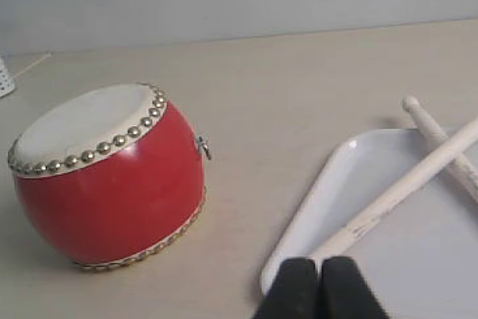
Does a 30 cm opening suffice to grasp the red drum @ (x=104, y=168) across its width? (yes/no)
Yes.
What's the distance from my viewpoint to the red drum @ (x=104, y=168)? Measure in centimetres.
43.9 cm.
